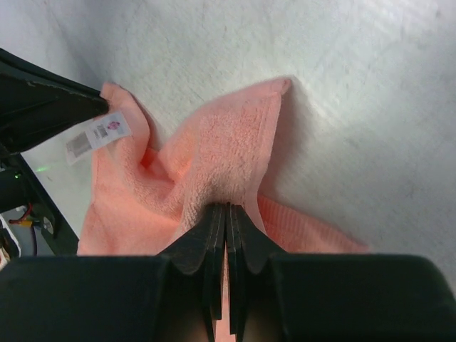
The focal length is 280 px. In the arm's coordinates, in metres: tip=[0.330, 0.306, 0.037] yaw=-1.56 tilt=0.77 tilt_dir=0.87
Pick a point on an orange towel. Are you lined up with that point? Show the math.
Orange towel: pixel (151, 194)
Where the gripper would land if lowered vertically: (253, 184)
Error right in the image ≈ -0.071 m
Error up in the image ≈ -0.019 m
Image right, in the arm's axes = (cos(yaw), sin(yaw)) = (cos(-1.56), sin(-1.56)) = (0.011, -1.000)
Image up, in the arm's axes = (-sin(yaw), cos(yaw)) = (1.000, 0.011)
Move = error right * image right + error up * image up = -0.071 * (0.011, -1.000) + (-0.019) * (1.000, 0.011) = (-0.020, 0.071) m
New position = tip + move = (0.330, 0.306) + (-0.020, 0.071) = (0.310, 0.377) m
Length of the move = sqrt((-0.020)^2 + 0.071^2) = 0.074 m
Lined up (within 0.02 m)? 0.074 >= 0.02, so no
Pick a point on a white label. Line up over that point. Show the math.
White label: pixel (111, 127)
Where the gripper would land if lowered vertically: (253, 184)
Error right in the image ≈ -0.112 m
Error up in the image ≈ 0.023 m
Image right, in the arm's axes = (cos(yaw), sin(yaw)) = (cos(-1.56), sin(-1.56)) = (0.011, -1.000)
Image up, in the arm's axes = (-sin(yaw), cos(yaw)) = (1.000, 0.011)
Move = error right * image right + error up * image up = -0.112 * (0.011, -1.000) + 0.023 * (1.000, 0.011) = (0.022, 0.112) m
New position = tip + move = (0.330, 0.306) + (0.022, 0.112) = (0.352, 0.418) m
Length of the move = sqrt(0.022^2 + 0.112^2) = 0.114 m
Lined up to begin with (within 0.02 m)? 0.114 >= 0.02, so no
